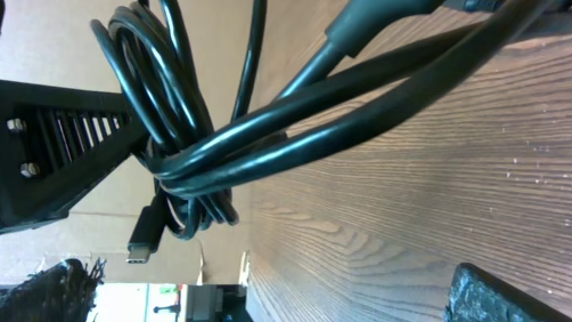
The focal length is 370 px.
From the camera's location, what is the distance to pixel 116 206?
0.797 m

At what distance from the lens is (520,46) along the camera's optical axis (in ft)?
0.814

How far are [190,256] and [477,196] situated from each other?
0.715 meters

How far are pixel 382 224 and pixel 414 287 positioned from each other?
0.232 ft

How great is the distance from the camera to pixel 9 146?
152mm

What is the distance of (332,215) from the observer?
1.623ft

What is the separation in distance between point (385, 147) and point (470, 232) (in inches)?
5.23

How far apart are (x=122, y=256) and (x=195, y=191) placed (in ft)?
2.683

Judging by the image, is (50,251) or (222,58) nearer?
(50,251)

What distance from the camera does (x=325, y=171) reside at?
1.717ft

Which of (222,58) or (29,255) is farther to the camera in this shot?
(222,58)

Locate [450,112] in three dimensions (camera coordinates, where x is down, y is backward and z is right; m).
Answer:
(-0.040, -0.305, 0.135)

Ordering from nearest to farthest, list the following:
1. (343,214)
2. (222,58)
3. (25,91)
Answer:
(25,91) < (343,214) < (222,58)

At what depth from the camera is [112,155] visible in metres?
0.173

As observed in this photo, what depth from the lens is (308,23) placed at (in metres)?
0.631

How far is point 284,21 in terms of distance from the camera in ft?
2.508

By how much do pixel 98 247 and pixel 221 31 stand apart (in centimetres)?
57.4

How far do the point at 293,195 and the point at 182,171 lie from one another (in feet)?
1.811

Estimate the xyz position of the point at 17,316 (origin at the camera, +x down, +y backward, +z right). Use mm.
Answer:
(28, -66, -48)

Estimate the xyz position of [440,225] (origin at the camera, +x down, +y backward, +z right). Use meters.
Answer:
(0.053, -0.310, 0.127)

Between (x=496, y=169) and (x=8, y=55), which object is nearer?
(x=496, y=169)

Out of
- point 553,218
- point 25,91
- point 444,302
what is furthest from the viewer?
point 444,302

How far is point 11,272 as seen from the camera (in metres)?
0.739
